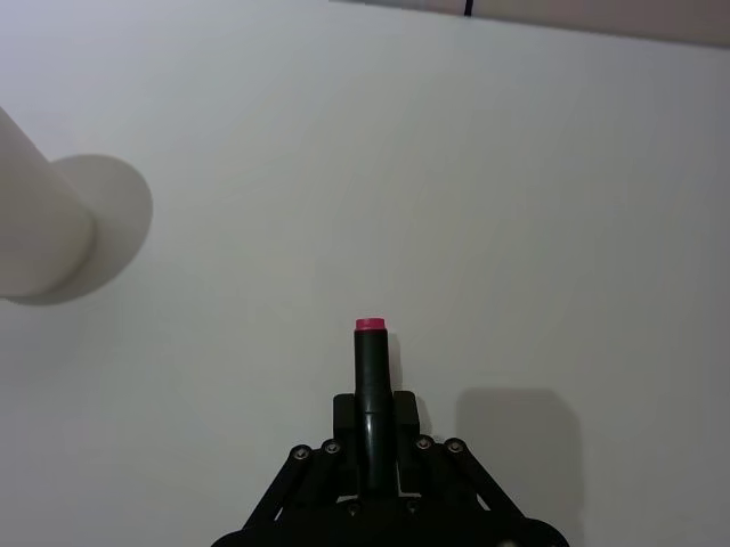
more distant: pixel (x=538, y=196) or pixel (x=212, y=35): Pixel (x=212, y=35).
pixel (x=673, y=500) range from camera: 18.2 cm.
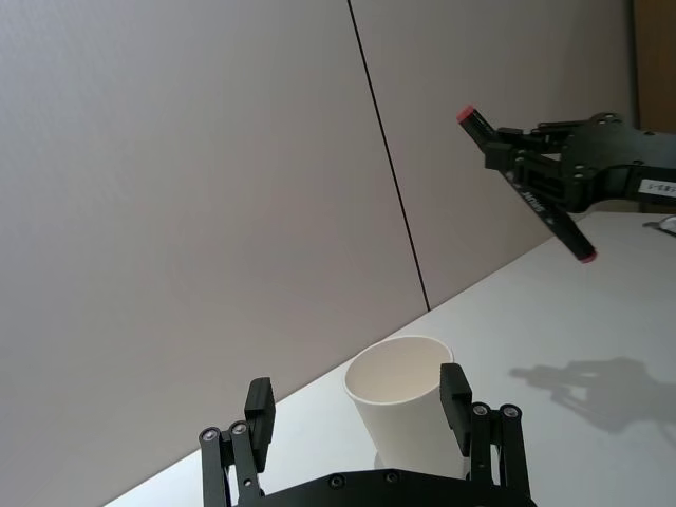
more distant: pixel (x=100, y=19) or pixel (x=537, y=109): Pixel (x=537, y=109).
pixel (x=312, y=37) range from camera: 48.6 cm.
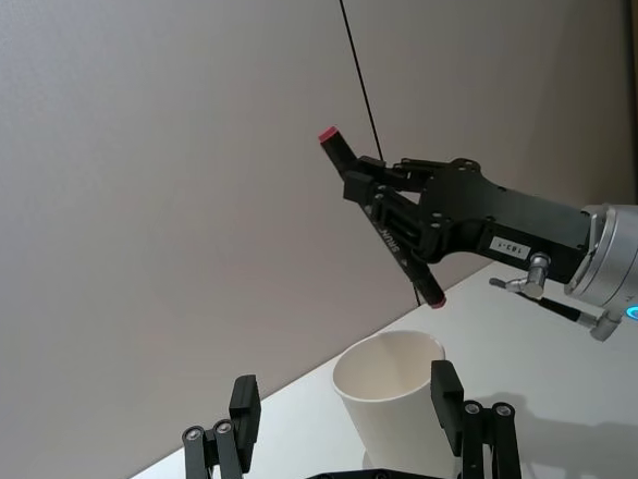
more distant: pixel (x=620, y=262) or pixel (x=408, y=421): Pixel (x=408, y=421).
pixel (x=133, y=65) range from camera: 41.2 cm.
